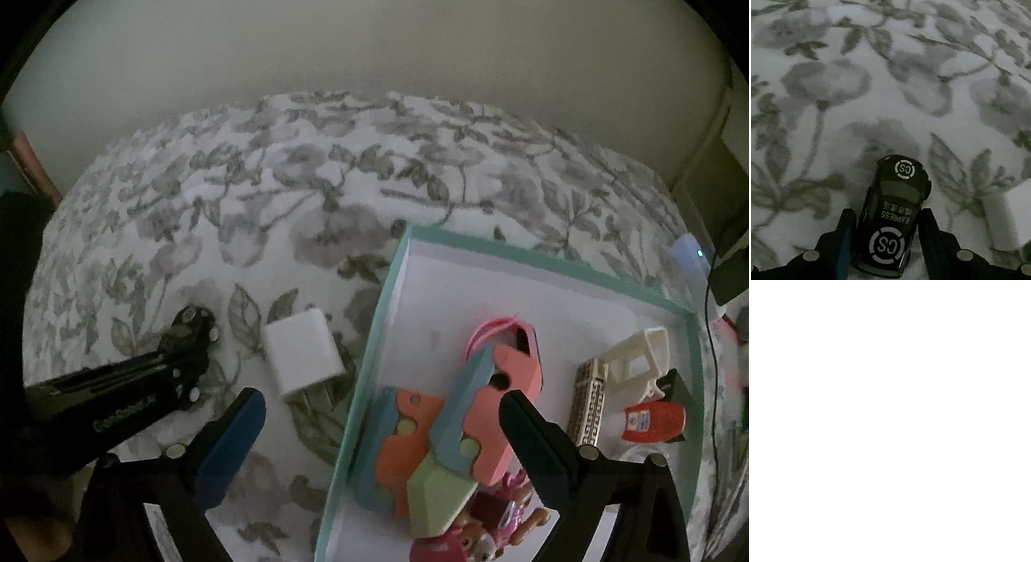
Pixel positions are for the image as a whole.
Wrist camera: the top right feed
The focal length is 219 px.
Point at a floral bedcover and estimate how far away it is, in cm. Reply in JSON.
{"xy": [779, 93], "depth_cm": 14.7}
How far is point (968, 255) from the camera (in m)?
0.078
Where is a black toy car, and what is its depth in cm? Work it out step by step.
Position in the image: (893, 217)
Edge pixels: (862, 207), (917, 224)
Apparent span = √((917 - 862)² + (224 - 207)²) = 58 px
Physical span ≈ 3.1 cm
Distance from the camera = focal length · physical span / apparent span = 219 · 3.1 / 58 = 11.7 cm
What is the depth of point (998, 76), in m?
0.173
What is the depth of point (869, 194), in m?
0.121
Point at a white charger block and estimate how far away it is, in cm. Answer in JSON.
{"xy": [1016, 217], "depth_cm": 12.5}
